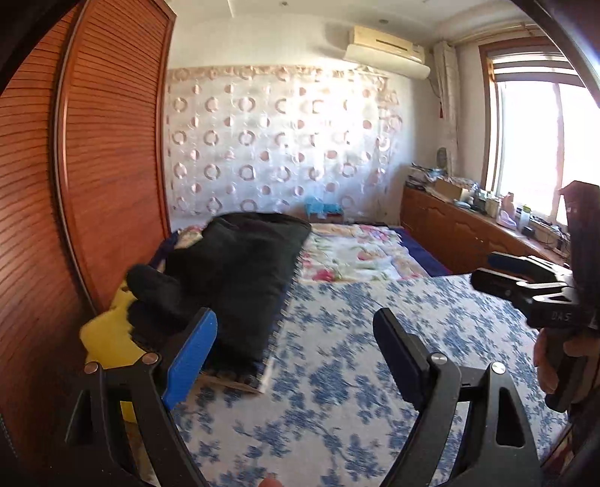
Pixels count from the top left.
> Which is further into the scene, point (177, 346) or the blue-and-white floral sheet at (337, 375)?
The blue-and-white floral sheet at (337, 375).
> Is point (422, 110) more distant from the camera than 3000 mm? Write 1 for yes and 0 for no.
0
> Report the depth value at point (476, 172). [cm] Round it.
Its depth is about 151 cm.
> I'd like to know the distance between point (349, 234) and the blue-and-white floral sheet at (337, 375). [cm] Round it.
Close to 122 cm.
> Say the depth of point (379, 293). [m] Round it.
0.41 m, roughly.
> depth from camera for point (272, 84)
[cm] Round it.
Looks like 163 cm.
